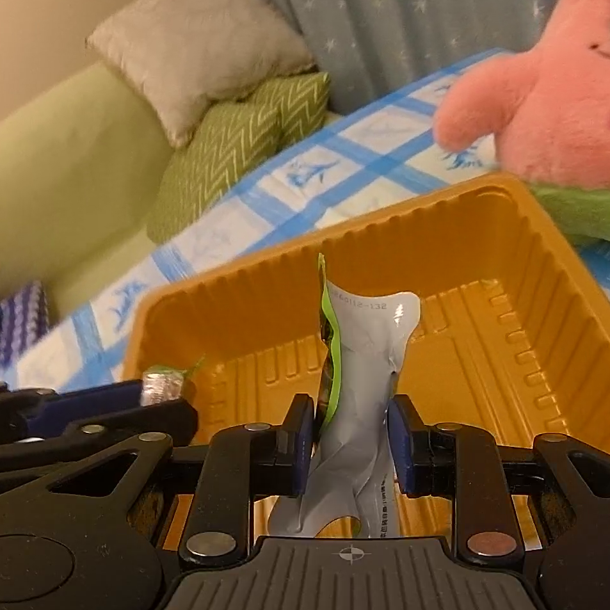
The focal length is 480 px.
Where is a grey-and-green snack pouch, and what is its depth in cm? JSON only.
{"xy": [362, 354], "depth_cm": 13.3}
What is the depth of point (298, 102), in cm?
93.7
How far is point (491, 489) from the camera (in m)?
0.072
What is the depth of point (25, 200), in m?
0.988
